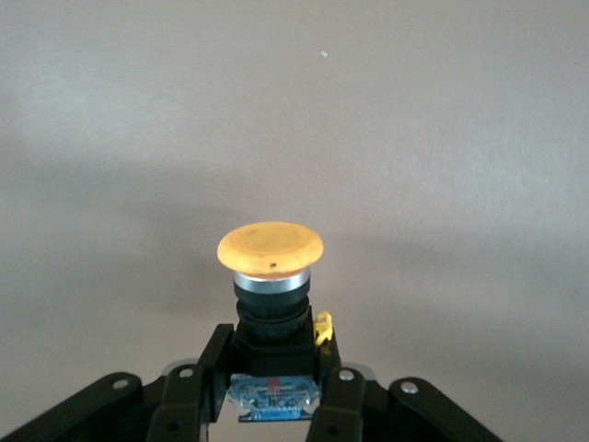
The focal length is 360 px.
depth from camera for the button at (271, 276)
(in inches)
Around 4.9 inches.
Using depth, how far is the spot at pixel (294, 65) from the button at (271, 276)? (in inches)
Around 6.9 inches.
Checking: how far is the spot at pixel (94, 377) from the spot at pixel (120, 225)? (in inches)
Around 4.9 inches.
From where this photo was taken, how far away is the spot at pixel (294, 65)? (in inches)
Around 9.6 inches.
